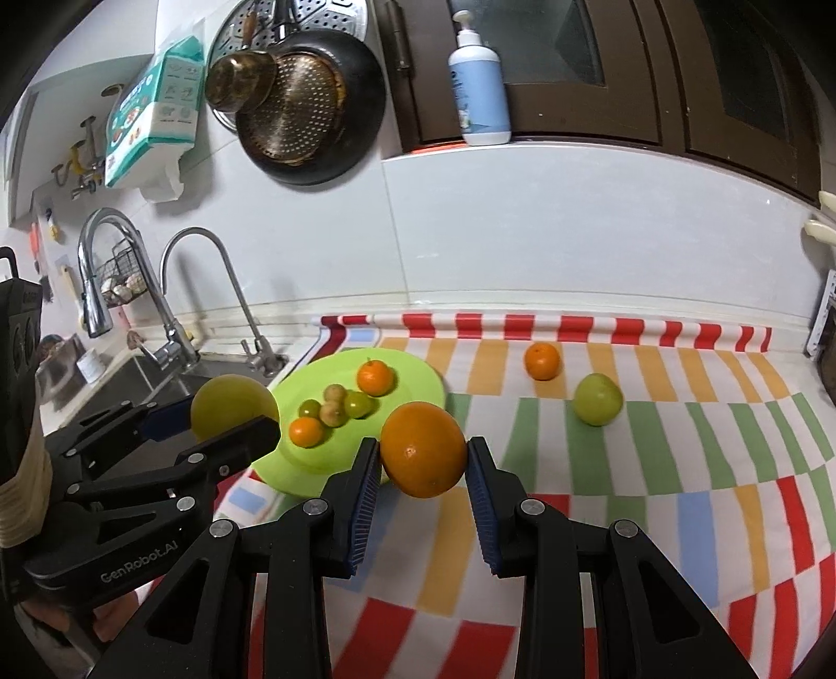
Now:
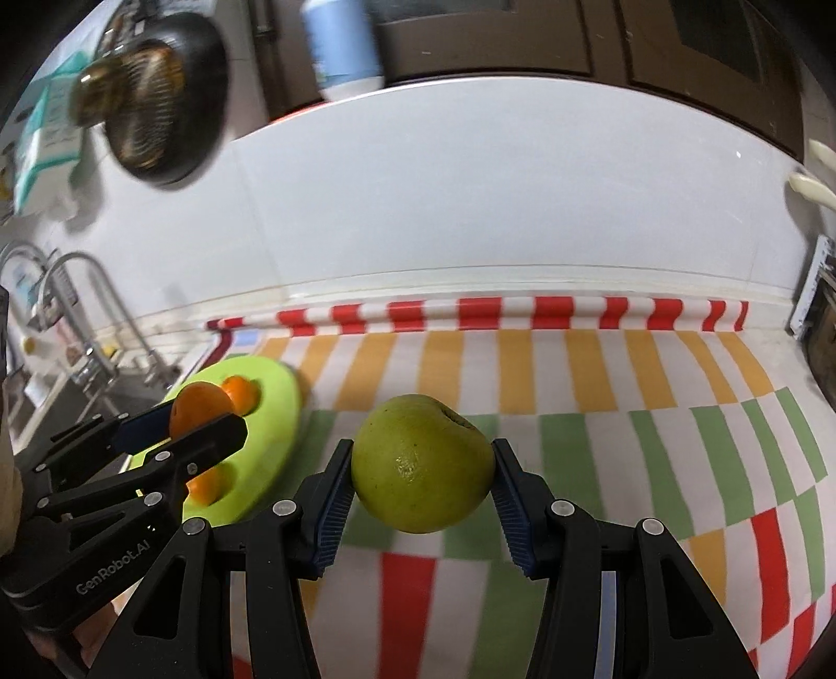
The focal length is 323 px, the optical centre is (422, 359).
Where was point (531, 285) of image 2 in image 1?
[609, 308]
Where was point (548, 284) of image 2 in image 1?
[622, 308]
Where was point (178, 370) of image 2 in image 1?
[283, 358]
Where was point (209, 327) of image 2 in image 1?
[322, 322]
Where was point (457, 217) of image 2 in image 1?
[563, 251]
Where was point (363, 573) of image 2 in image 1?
hidden
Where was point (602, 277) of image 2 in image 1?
[661, 305]
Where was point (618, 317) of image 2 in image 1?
[674, 337]
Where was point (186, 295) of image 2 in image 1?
[297, 290]
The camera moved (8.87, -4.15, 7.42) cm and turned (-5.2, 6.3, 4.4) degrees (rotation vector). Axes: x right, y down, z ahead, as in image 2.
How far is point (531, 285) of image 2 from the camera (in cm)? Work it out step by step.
Match in image 1: (609, 308)
Lens distortion: too large to triangulate
Depth by eye ≈ 30.3 cm
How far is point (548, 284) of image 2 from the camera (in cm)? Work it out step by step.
Match in image 1: (622, 308)
Lens distortion: too large to triangulate
Depth by eye ≈ 30.0 cm
